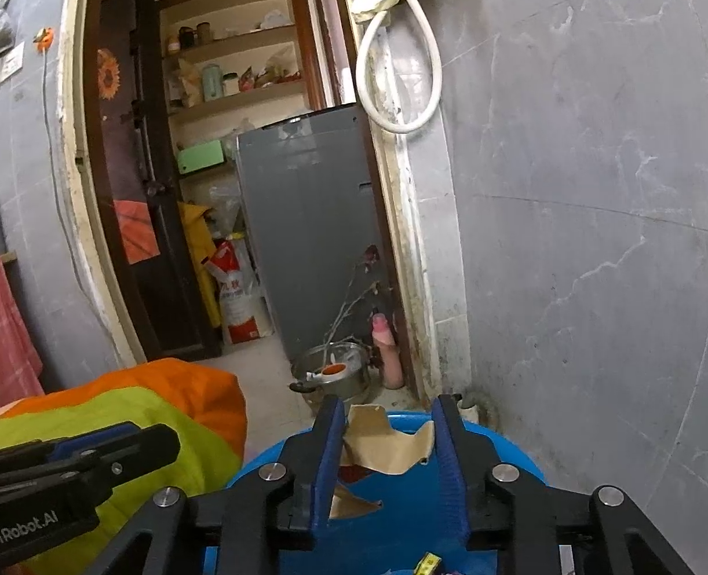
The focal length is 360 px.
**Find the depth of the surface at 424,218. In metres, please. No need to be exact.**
0.78 metres, roughly.

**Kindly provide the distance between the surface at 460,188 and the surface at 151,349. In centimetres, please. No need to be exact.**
I get 85 centimetres.

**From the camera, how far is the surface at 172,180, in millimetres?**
Roughly 1419 millimetres.

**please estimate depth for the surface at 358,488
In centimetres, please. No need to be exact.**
Maybe 34 centimetres.

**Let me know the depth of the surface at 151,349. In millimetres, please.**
815 millimetres.

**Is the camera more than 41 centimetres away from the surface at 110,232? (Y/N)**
Y

